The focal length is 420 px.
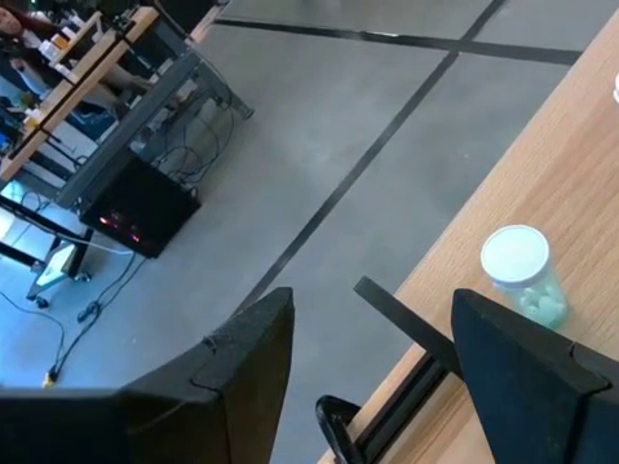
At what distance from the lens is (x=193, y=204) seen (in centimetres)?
264.3

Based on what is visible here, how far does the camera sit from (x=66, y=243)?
3.281 m

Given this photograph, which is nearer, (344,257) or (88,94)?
(344,257)

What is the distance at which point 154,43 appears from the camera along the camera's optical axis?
2.719 metres

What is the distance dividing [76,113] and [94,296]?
46.39 inches

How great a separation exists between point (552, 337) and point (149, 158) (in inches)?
117.83

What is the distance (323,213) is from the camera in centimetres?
187.0

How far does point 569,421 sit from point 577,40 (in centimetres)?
187.7

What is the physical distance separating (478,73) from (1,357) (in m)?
3.698

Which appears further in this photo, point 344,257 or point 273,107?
point 273,107

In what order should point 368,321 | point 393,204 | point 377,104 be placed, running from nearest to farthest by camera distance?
point 368,321
point 393,204
point 377,104

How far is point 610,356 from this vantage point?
0.553 ft

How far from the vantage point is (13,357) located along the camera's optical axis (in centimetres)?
311.2

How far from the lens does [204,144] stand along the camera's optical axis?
117.55 inches

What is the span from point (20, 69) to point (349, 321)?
2511 mm

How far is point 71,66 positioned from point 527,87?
251.4 centimetres

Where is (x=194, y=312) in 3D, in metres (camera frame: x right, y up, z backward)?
(-0.561, -0.395, -2.104)

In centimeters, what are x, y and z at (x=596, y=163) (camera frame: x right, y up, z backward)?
(15.9, 3.8, -21.8)

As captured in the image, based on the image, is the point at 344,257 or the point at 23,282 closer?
the point at 344,257

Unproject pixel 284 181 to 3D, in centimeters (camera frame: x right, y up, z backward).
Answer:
(-12.2, 26.1, -219.2)

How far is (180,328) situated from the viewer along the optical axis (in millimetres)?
2107

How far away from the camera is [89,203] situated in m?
2.394

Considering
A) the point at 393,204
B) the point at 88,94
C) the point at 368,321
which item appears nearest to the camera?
the point at 368,321
